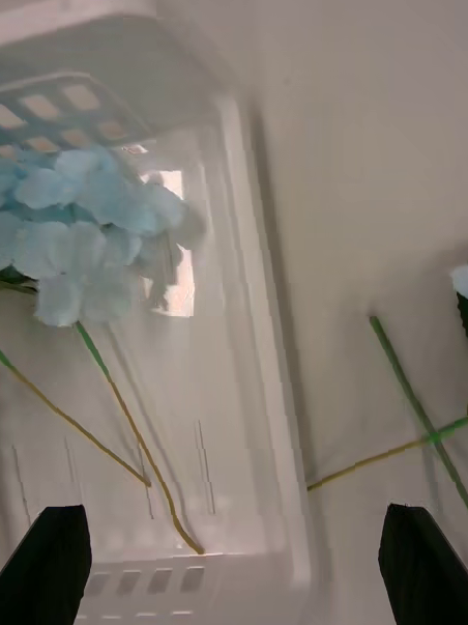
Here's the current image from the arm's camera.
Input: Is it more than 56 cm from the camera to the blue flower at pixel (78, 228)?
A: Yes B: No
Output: B
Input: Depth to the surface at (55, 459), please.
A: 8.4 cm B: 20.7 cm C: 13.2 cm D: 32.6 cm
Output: D
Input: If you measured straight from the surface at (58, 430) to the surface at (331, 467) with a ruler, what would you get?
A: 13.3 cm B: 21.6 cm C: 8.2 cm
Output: B
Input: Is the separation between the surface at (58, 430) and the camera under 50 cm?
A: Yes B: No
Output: A
